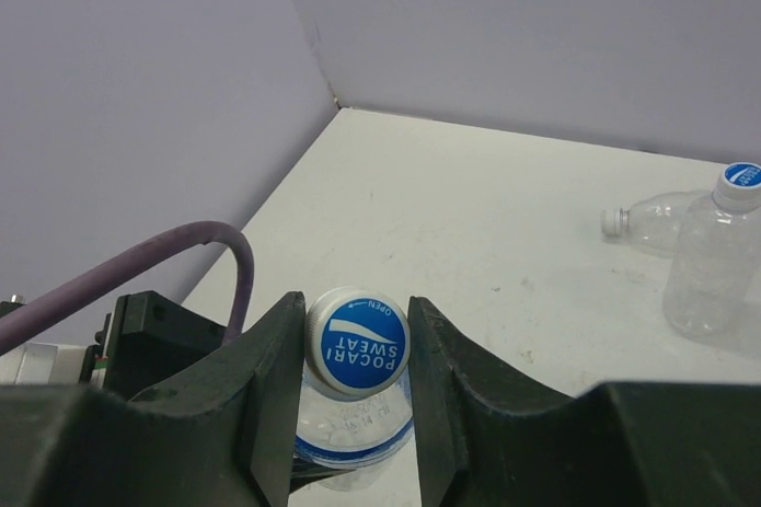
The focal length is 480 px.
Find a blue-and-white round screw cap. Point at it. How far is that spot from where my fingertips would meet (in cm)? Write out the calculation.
Where the fingertips would meet: at (355, 301), depth ≈ 14.9 cm
Blue-and-white round screw cap: at (357, 336), depth ≈ 13.0 cm
Ahead = object depth − fingertip depth = 13.0 − 14.9 = -1.9 cm
Right of the fingertips ≈ 0.1 cm
Down from the fingertips ≈ 0.7 cm
Distance = √(ahead² + right² + down²) = √((-1.9)² + 0.1² + 0.7²) = 2.0 cm
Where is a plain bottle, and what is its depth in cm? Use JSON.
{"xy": [728, 225], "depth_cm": 38.0}
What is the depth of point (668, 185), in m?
0.616
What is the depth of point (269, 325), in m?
0.113
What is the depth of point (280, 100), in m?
0.839
